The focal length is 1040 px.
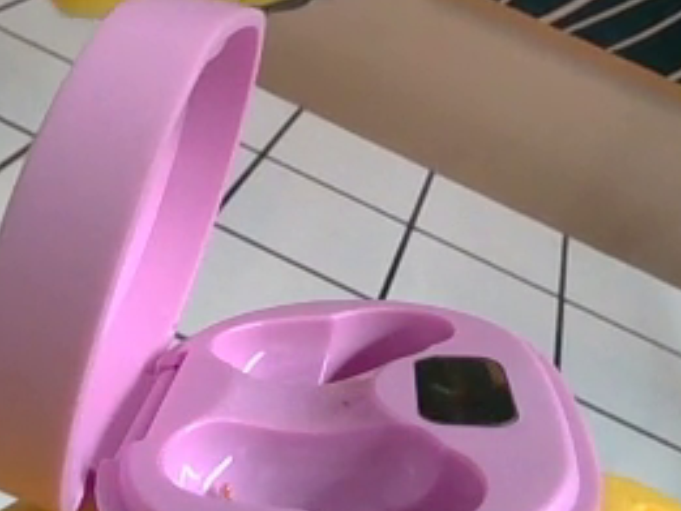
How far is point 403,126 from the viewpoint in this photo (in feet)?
2.515

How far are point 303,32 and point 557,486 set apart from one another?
70.1cm

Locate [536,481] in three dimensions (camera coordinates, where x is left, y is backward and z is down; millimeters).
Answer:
(-14, -77, 16)

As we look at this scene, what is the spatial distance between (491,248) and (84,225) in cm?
58.7

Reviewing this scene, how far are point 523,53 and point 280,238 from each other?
0.888ft

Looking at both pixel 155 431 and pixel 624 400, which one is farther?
pixel 624 400

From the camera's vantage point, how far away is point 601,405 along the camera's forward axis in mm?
546

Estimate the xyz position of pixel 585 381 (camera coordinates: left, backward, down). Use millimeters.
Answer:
(-130, -558, 66)

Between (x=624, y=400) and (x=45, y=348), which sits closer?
(x=45, y=348)

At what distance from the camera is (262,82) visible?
2.520 feet

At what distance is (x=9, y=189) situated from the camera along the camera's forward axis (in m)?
0.494

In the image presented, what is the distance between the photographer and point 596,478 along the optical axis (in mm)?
80

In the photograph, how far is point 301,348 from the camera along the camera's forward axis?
112 millimetres

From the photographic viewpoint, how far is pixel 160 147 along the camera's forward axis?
67mm

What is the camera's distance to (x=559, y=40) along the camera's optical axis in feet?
2.359

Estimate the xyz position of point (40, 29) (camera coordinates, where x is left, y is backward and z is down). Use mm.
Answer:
(194, -653, -146)

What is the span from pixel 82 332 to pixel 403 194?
59.8cm

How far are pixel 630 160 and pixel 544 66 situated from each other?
0.305ft

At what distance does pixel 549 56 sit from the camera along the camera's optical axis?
725 mm
